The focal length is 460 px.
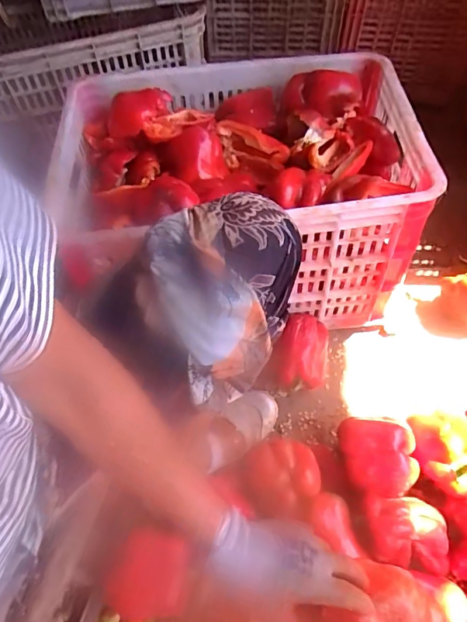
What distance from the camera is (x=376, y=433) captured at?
628mm

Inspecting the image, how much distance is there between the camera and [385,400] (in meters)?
0.934

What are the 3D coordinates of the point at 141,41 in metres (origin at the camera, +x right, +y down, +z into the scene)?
(-0.169, -0.495, 0.853)

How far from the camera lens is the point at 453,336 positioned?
2.761 ft

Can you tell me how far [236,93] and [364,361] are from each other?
0.564m

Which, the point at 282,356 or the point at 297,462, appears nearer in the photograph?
the point at 297,462

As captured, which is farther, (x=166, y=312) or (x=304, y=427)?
(x=304, y=427)

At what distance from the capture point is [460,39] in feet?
3.381

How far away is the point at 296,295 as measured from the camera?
28.69 inches

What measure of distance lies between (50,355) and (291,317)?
459 millimetres

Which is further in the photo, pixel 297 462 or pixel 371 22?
pixel 371 22

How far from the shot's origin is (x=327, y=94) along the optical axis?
27.99 inches

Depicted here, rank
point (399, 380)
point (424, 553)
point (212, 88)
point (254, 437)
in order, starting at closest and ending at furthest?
point (424, 553), point (254, 437), point (212, 88), point (399, 380)

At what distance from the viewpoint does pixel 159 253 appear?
1.400 ft

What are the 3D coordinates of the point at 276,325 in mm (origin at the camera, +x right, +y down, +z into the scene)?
(46, 15, 496)

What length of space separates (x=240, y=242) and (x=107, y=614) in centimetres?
53.6

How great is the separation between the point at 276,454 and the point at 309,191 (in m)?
0.371

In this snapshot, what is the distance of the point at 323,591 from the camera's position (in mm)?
414

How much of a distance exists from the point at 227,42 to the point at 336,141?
0.535m

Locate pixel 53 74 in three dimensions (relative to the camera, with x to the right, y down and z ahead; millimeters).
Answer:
(-327, -430, 847)

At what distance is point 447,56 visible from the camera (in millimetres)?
1065

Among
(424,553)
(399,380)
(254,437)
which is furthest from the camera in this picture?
(399,380)

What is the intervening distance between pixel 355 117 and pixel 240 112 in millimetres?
186
